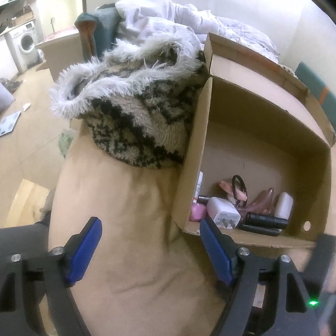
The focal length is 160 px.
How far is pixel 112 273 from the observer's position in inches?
6.83

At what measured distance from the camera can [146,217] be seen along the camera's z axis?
0.221 meters

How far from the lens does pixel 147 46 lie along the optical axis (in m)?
0.216

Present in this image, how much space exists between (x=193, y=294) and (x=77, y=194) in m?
0.238

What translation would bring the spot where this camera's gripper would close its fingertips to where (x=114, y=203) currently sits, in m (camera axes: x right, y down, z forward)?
(-0.065, 0.012, 0.097)

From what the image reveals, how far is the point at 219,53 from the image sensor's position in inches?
10.50

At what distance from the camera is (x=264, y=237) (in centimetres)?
19.4

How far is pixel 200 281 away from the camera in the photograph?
0.611 ft

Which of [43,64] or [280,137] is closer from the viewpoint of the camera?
[280,137]

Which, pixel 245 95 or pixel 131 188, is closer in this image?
pixel 245 95

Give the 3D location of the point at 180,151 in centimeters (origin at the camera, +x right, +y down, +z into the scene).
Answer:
(1.9, -2.6, 24.6)

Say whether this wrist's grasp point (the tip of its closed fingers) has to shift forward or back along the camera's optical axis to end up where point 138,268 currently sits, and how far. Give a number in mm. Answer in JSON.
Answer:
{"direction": "forward", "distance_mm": 56}

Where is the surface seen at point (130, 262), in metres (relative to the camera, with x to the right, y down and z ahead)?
(-0.049, 0.129, 0.187)

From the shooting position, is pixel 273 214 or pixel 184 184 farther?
pixel 273 214

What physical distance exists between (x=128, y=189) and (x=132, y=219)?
0.158ft

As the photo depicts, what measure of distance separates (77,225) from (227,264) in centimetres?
21.7

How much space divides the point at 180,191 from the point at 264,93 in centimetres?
19.5

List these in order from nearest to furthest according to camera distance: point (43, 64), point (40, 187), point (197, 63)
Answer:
point (197, 63)
point (40, 187)
point (43, 64)

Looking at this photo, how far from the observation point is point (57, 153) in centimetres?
75.2

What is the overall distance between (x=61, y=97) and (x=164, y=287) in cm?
37.9

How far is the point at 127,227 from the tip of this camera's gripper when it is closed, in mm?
103

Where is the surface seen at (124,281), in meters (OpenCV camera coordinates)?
(-0.055, 0.154, 0.171)

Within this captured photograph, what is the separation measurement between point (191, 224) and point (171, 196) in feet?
0.221

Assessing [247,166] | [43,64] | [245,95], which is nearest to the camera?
[245,95]

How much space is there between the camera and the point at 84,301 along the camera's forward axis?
0.141 meters

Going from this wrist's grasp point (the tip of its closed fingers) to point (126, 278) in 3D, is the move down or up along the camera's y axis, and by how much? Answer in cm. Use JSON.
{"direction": "down", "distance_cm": 10.8}

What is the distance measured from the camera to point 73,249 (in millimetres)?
66
